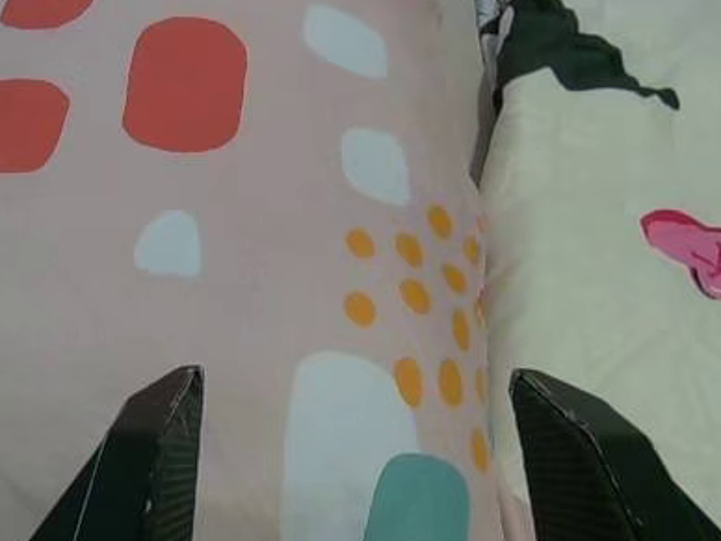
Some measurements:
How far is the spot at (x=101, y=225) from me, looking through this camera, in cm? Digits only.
24.5
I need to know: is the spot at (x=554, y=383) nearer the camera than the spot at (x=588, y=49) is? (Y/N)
Y
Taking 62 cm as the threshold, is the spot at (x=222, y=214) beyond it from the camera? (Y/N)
N
